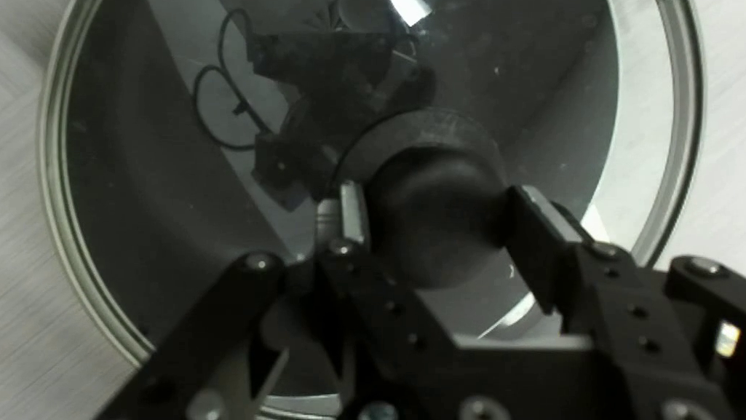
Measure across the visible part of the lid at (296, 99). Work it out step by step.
Actual size ≈ 25.0 cm
Edge pixels: (42, 149), (694, 22)
Apparent size = √((694 - 42)² + (149 - 22)²) = 664 px
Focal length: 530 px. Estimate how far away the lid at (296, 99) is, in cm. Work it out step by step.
Depth = focal length · actual size / apparent size = 530 · 25.0 / 664 = 20.0 cm
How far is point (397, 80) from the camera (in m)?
0.198
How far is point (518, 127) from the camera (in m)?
0.211
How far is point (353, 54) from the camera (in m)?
0.193
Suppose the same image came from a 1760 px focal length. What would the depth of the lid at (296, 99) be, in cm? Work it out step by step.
Depth = focal length · actual size / apparent size = 1760 · 25.0 / 664 = 66.3 cm
